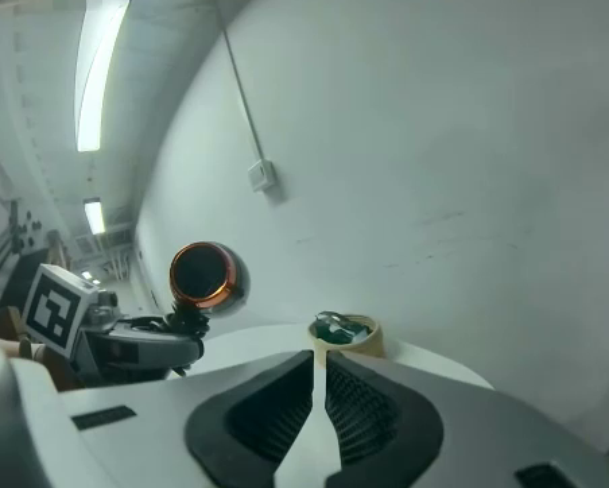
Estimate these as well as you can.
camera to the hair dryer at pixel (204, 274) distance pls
Somewhere near 21.5 centimeters.

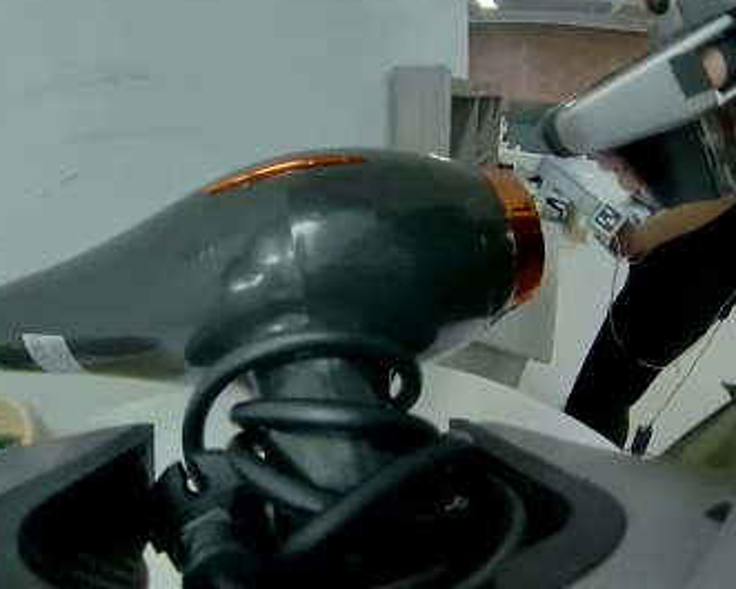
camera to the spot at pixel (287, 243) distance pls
Somewhere near 9.6 centimeters.

